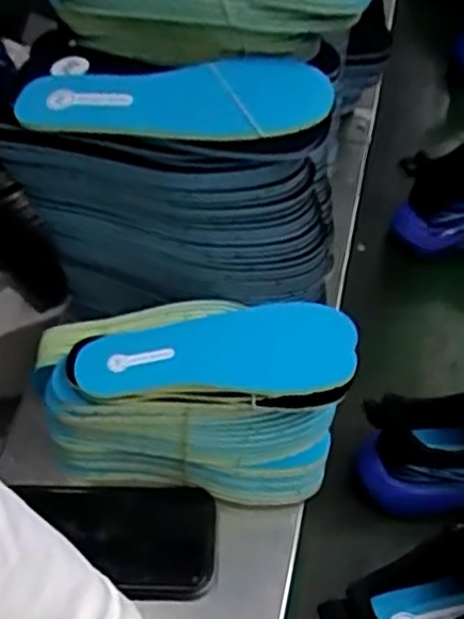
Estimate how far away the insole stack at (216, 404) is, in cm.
52.6
